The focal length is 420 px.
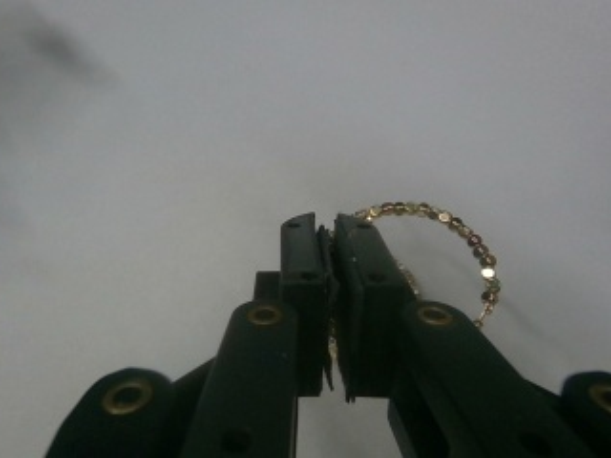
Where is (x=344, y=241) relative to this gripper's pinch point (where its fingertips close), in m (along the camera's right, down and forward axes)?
(0.006, -0.004, -0.019)

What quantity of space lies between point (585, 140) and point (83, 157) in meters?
0.23

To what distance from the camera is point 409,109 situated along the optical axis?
0.20 meters

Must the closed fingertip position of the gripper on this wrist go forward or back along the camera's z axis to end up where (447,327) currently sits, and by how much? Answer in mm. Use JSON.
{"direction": "back", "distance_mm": 43}

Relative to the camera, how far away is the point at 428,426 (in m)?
0.07

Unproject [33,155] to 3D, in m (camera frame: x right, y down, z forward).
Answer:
(-0.144, -0.039, 0.211)

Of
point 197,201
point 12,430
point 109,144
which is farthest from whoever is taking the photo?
point 109,144

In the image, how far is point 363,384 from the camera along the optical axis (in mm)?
80

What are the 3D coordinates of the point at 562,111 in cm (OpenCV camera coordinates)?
(11.4, -5.2, 19.0)

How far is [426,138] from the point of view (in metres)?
0.19

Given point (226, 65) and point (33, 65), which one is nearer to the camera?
point (226, 65)

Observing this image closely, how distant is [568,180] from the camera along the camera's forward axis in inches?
6.71

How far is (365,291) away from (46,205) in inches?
7.09

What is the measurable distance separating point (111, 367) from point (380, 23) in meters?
0.22

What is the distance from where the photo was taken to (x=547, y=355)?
13.6cm

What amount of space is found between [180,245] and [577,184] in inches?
6.38

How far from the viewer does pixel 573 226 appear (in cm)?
15.9

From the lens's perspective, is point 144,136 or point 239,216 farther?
point 144,136

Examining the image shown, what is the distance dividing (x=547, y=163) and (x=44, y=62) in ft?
0.95

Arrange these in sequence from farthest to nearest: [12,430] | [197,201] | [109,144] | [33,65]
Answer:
[33,65] → [109,144] → [197,201] → [12,430]

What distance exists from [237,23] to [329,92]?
0.293ft

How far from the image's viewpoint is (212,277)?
0.535 ft

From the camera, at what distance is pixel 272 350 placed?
64mm

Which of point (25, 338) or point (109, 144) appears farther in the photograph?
point (109, 144)

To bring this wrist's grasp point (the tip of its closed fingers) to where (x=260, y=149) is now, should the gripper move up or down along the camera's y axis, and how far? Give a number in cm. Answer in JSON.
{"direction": "up", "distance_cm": 4.4}

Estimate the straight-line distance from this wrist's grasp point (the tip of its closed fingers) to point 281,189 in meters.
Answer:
0.07

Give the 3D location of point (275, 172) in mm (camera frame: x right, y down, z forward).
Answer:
(-14, -26, 188)
